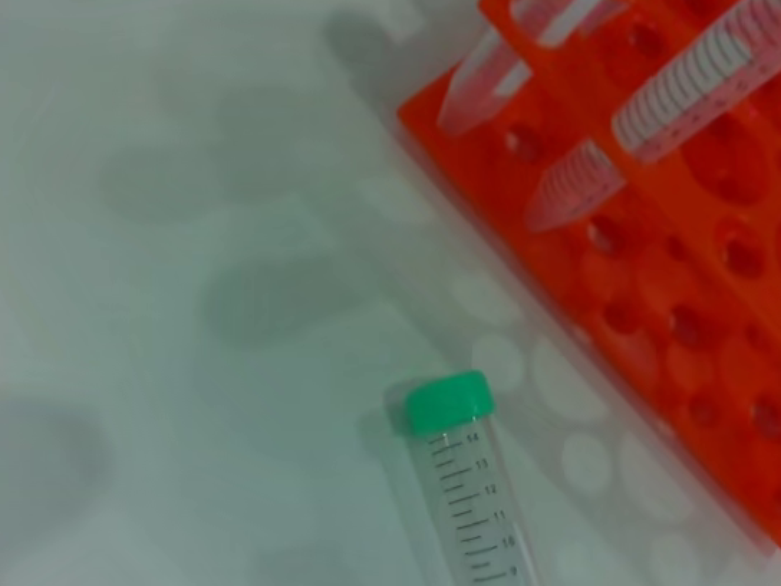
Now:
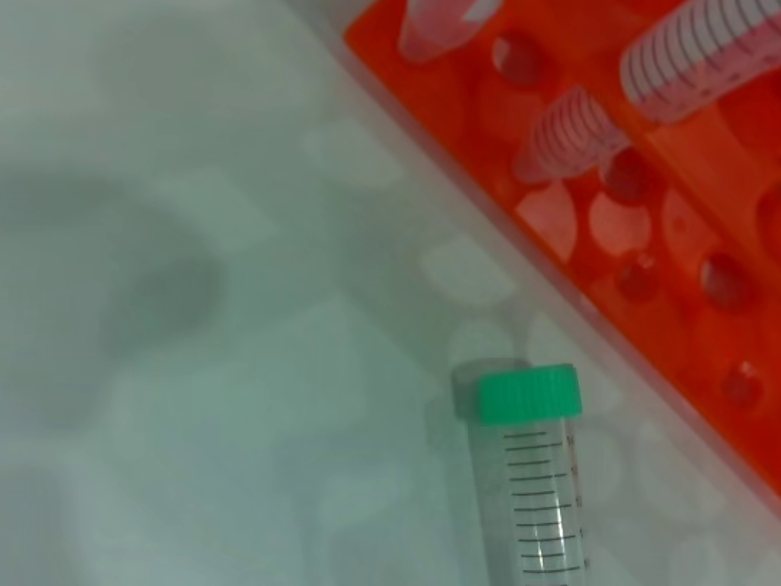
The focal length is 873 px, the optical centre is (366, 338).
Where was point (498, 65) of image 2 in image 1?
[511, 148]
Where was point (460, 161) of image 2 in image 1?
[481, 212]
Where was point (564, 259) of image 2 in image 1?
[561, 294]
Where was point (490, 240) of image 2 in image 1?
[503, 277]
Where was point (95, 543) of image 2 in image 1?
[187, 470]
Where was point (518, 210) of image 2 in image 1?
[528, 255]
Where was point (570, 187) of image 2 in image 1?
[567, 239]
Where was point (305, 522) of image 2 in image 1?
[353, 477]
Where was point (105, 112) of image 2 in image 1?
[216, 147]
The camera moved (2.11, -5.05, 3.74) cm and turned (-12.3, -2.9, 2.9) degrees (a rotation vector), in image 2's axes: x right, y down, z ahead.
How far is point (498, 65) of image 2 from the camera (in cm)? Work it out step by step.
In image 1: (511, 148)
Lens distortion: small
With the camera's turn undone = (511, 148) rotated by (12.3, 2.9, -2.9) degrees = (554, -74)
Disparity in y = -74 − 65 = -139 px
Pixels from centre = -74 − 338 = -412 px
Depth = (focal length × move down − pixels from centre × move ahead) ÷ disparity = (873 × (-5.05) − (-412) × 3.74) ÷ (-139) = (-4408.65 − (-1540.88)) ÷ (-139) = -2867.77 ÷ (-139) = 20.6 cm
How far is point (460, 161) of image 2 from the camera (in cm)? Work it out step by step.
In image 1: (481, 212)
Lens distortion: small
With the camera's turn undone = (481, 212) rotated by (12.3, 2.9, -2.9) degrees = (523, 2)
Disparity in y = 2 − 161 = -159 px
Pixels from centre = 2 − 338 = -336 px
Depth = (focal length × move down − pixels from centre × move ahead) ÷ disparity = (873 × (-5.05) − (-336) × 3.74) ÷ (-159) = (-4408.65 − (-1256.64)) ÷ (-159) = -3152.01 ÷ (-159) = 19.8 cm
